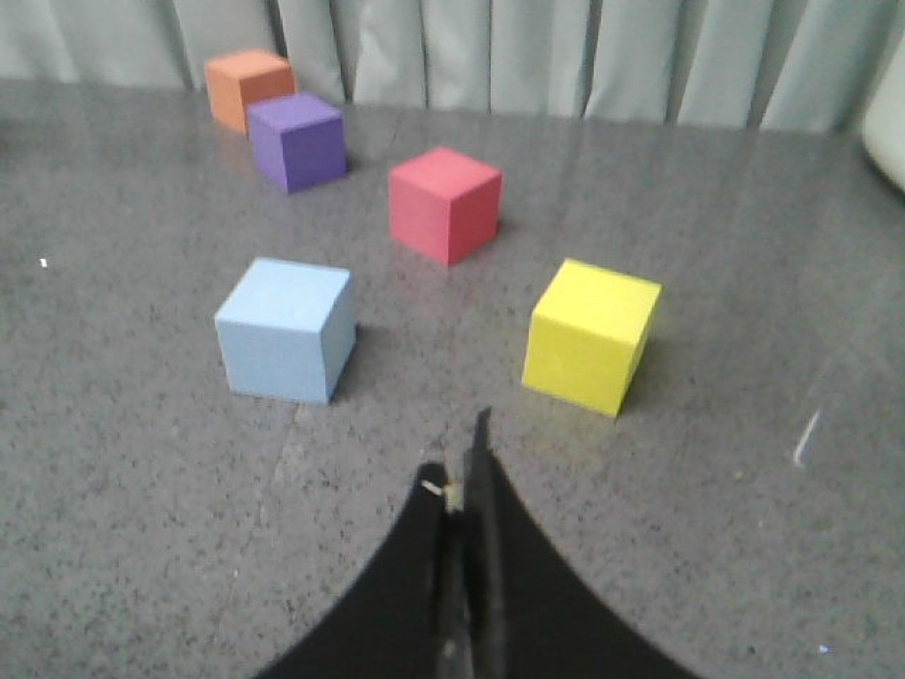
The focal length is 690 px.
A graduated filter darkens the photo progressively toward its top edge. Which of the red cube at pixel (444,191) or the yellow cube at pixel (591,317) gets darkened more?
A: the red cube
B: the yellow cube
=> A
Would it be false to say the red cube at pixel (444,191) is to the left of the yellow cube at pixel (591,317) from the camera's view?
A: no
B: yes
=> A
